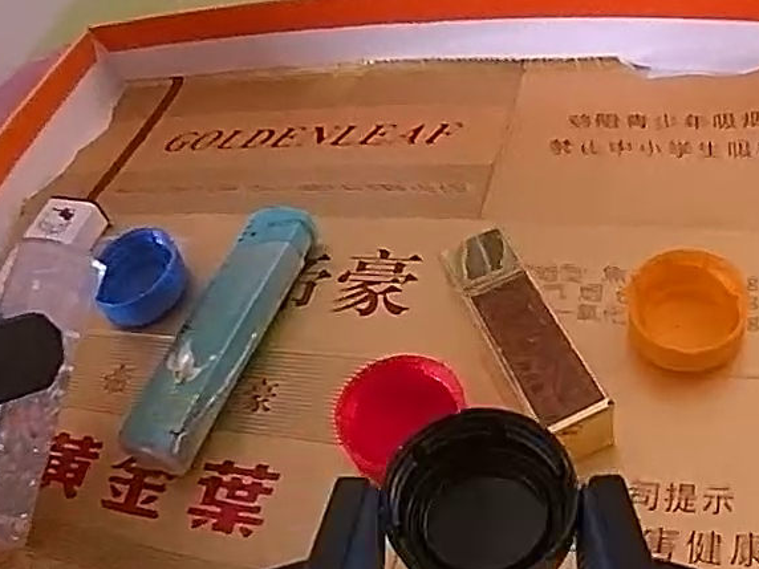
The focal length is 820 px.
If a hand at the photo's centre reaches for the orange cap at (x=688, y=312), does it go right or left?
Right.
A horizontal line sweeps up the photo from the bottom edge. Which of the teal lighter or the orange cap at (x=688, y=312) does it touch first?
The teal lighter.
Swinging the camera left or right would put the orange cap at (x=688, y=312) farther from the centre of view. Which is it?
Left.
